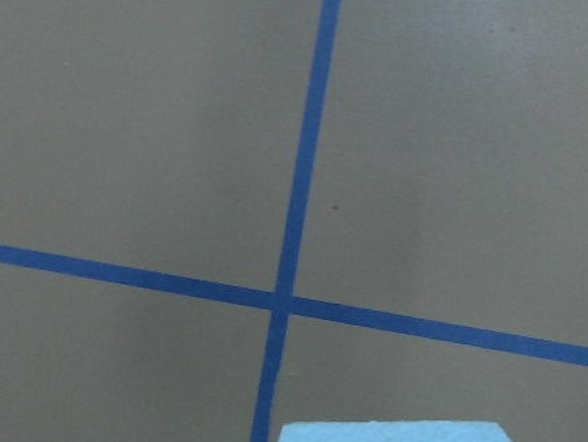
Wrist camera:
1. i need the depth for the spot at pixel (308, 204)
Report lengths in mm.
346 millimetres
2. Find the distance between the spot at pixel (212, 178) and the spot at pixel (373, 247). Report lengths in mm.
98 millimetres
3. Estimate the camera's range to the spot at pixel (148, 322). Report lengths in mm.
356 millimetres
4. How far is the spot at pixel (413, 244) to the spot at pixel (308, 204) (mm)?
62 millimetres
